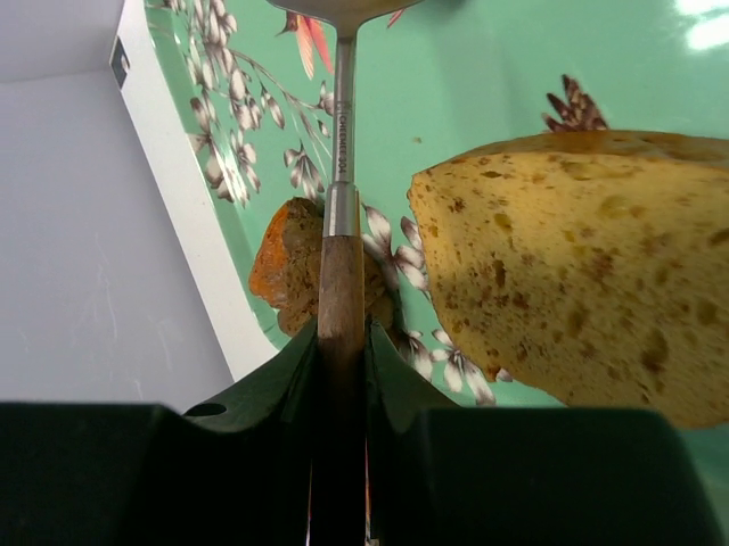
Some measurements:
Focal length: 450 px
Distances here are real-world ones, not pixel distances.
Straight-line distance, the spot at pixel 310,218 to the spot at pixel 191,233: 39.3 cm.
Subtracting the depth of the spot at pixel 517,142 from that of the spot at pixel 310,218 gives 11.0 cm.
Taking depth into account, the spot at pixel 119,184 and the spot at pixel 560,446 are 75.4 cm apart.
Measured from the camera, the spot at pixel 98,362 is 67.2 cm away.
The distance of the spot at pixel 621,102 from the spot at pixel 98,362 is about 74.9 cm.
